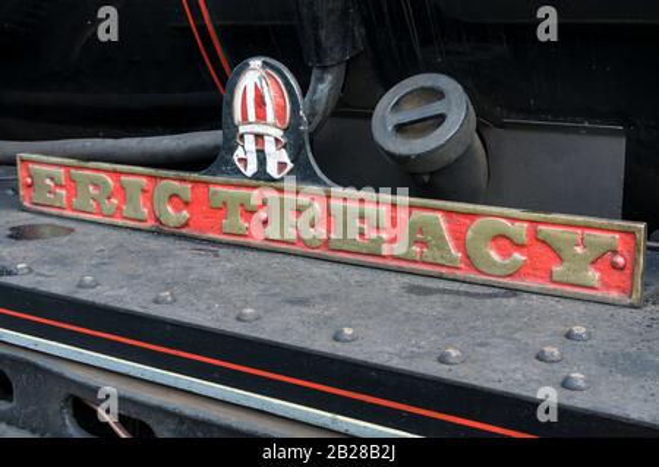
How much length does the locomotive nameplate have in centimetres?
102
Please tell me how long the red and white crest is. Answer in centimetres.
20
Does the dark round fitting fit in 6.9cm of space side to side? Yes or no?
No.
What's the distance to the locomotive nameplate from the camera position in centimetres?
243
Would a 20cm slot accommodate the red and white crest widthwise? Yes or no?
Yes.
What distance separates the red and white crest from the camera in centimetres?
253
